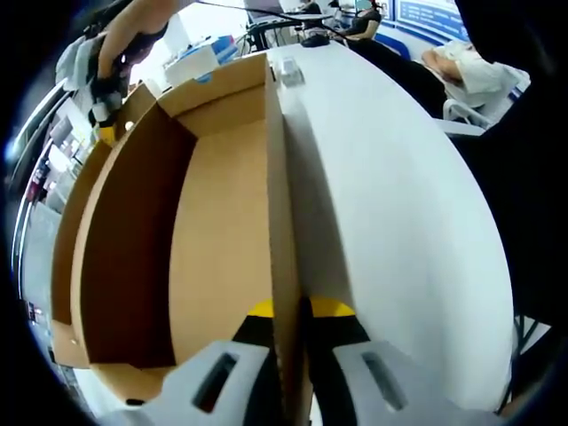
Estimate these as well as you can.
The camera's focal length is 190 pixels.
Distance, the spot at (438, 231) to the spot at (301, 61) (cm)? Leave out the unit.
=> 43.2
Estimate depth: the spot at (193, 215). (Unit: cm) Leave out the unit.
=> 17.2
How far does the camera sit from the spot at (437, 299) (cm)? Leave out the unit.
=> 10.3
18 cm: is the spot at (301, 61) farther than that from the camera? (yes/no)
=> yes
